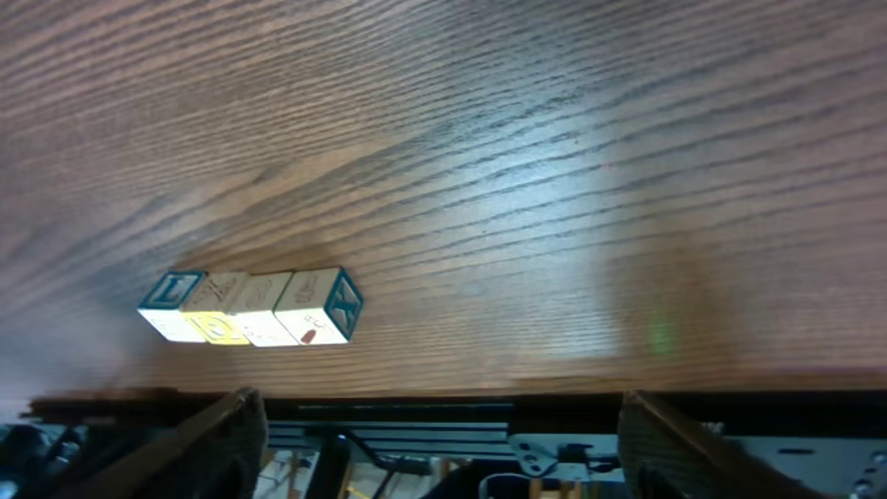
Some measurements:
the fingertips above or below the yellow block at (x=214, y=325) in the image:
Below
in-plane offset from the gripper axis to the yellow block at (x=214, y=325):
Left by 12.8 cm, down by 7.3 cm
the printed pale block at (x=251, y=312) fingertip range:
17.3 cm
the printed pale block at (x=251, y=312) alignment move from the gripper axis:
Left by 10.0 cm, down by 5.8 cm
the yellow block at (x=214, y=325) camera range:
25.2 cm
